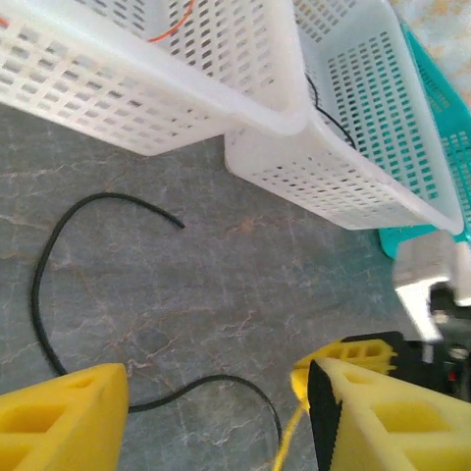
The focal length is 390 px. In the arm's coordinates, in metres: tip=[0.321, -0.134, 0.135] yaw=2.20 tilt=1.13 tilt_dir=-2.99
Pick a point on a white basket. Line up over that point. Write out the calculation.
White basket: pixel (73, 63)
Spot straight below the gripper: (34, 405)
Gap right in the picture ≈ -0.038 m (as if seen from straight overhead; perspective puts the point's pixel right of the landing spot)
Gap up in the picture ≈ 0.123 m
Picture right, in the arm's axes = (cos(yaw), sin(yaw)) = (cos(2.20), sin(2.20)) = (-0.589, 0.808)
Picture up, in the arm's axes = (-sin(yaw), cos(yaw)) = (-0.808, -0.589)
Move = gap right * picture right + gap up * picture up = -0.038 * (-0.589, 0.808) + 0.123 * (-0.808, -0.589) = (-0.077, -0.103) m
Goal = tip + move = (0.321, -0.134) + (-0.077, -0.103) = (0.244, -0.237) m
Length of the move = sqrt((-0.077)^2 + (-0.103)^2) = 0.129 m
Lined up before moving (within 0.02 m)? 0.129 >= 0.02, so no
